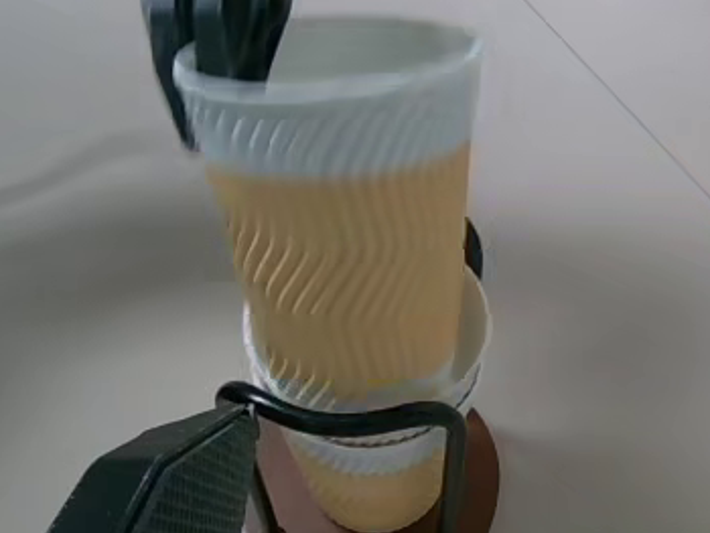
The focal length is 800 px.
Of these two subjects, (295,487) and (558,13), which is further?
(558,13)

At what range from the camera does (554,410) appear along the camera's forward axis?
32.8cm

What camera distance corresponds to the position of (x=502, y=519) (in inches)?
11.75

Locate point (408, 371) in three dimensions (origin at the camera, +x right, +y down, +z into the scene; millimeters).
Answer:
(14, 28, 208)

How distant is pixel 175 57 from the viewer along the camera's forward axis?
0.18 m

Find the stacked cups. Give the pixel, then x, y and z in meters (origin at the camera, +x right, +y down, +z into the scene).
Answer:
(347,225), at (-0.001, -0.008, 0.174)

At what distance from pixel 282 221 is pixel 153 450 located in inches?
3.86

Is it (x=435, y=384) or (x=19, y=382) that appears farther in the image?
(x=19, y=382)

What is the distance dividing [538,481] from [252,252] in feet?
0.59

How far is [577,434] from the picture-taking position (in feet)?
1.05

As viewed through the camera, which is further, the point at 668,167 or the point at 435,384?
the point at 668,167

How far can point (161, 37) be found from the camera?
0.616 feet

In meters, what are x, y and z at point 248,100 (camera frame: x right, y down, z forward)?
(-0.020, -0.031, 0.159)

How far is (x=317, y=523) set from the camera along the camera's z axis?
297 millimetres

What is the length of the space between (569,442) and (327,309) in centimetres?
17.1

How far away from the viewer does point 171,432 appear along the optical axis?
90mm

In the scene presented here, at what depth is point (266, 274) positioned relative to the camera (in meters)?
0.19

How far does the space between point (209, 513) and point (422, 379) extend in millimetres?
132
